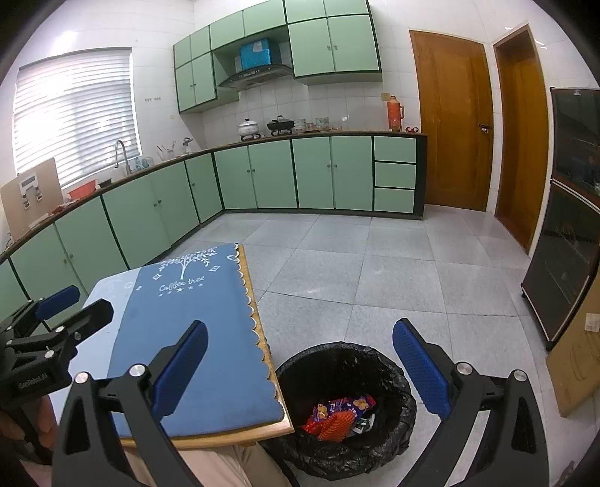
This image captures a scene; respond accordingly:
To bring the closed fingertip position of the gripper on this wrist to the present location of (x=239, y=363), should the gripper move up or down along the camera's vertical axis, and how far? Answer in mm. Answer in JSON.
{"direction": "down", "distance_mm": 134}

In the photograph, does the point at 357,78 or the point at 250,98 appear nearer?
the point at 357,78

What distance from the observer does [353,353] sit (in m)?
0.554

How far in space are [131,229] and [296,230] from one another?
139.2 cm

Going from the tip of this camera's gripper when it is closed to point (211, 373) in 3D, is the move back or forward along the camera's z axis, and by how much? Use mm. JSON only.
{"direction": "forward", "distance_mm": 180}

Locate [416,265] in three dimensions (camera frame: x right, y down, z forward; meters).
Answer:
(0.739, 0.060, 1.342)

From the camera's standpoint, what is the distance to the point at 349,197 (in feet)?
6.663

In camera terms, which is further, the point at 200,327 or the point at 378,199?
the point at 378,199

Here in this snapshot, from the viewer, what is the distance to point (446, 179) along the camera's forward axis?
2056 millimetres

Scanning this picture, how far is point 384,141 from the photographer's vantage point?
1.649 metres

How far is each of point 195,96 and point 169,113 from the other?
39.1 centimetres

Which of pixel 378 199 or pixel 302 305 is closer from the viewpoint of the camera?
pixel 302 305

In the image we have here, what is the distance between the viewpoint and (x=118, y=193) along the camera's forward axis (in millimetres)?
1283

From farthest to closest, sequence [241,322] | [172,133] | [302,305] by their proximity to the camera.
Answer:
[172,133], [302,305], [241,322]

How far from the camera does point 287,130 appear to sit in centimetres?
213.6

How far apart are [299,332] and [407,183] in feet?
5.080

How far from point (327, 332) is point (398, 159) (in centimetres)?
151.6

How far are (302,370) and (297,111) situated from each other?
2.539 metres

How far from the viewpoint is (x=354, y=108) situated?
2017 millimetres

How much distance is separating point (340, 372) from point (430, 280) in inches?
36.16

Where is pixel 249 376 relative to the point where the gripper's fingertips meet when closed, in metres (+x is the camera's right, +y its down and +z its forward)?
(-0.077, 0.144, 0.177)

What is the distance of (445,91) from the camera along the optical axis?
155.6 centimetres

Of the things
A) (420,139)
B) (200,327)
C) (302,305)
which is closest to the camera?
(200,327)

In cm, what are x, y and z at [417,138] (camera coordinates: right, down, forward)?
(95.5, -96.5, 153.5)

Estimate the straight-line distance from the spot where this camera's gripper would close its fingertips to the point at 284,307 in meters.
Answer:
1.065

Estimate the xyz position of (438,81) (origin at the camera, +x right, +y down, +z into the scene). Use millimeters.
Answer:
(1415, -1793, 1521)

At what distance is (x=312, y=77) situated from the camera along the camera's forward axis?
165.6 cm
